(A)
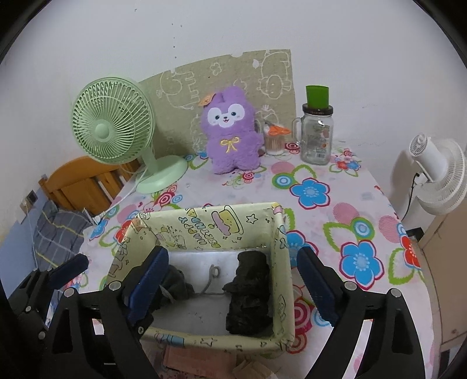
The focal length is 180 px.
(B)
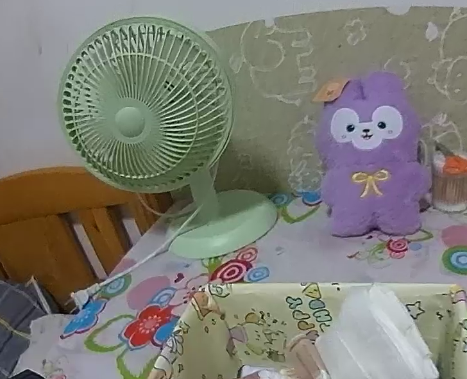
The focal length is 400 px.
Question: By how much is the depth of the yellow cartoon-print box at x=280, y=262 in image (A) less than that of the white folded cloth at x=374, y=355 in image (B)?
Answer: 0.057 metres

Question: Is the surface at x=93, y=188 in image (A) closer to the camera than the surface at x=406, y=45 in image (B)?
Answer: No

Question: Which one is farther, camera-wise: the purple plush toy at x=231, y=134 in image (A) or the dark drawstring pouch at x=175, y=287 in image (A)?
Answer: The purple plush toy

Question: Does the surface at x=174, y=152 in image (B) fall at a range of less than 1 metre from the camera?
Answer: Yes

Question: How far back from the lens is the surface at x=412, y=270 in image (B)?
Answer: 0.395 metres

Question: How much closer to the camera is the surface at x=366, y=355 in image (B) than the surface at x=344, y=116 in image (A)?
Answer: 0.214 metres

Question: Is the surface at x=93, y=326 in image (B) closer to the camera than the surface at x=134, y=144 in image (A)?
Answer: No

